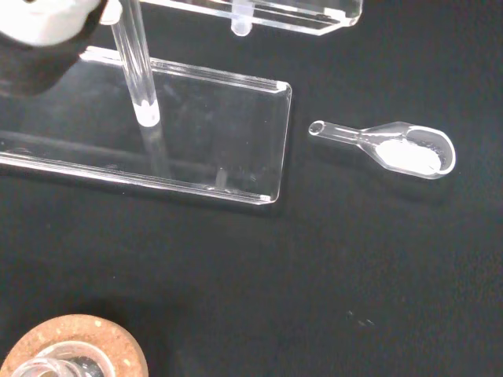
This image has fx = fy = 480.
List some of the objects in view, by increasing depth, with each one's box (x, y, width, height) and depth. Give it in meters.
1. clear acrylic rack: [0, 0, 292, 205], 0.343 m
2. glass weighing scoop: [309, 121, 147, 58], 0.351 m

